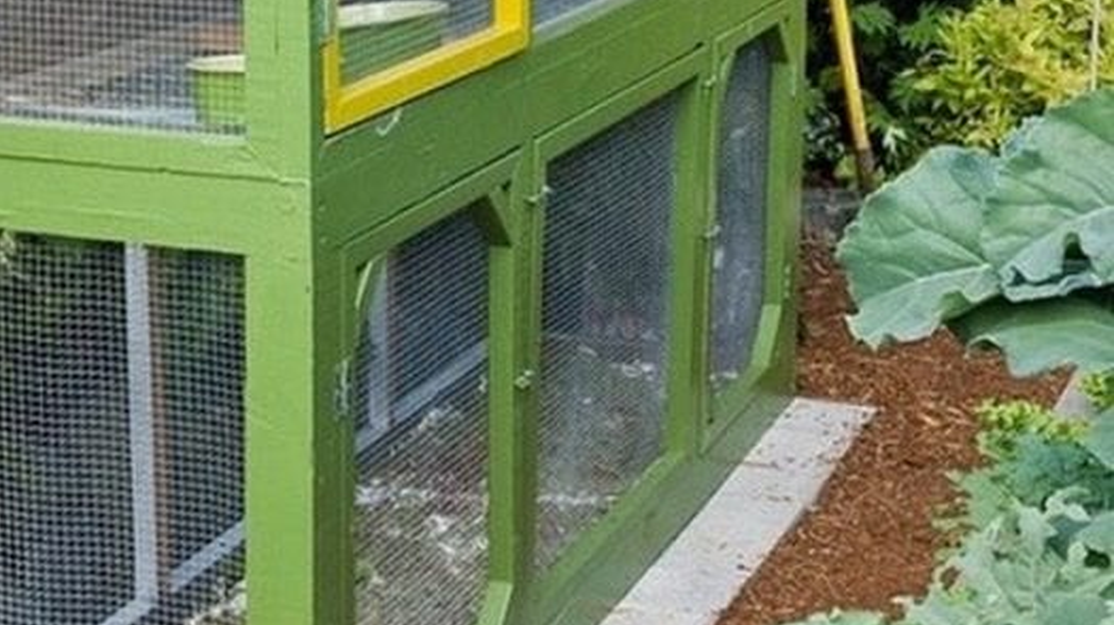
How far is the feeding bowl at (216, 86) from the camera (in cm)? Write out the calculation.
Opposite edges: (216, 53), (216, 130)
Actual size ≈ 9.6 cm
Apparent size = 130 - 53 = 77 px
Focal length ≈ 2320 px
Distance = focal length × actual size / apparent size = 2320 × 9.6 / 77 = 289.2 cm
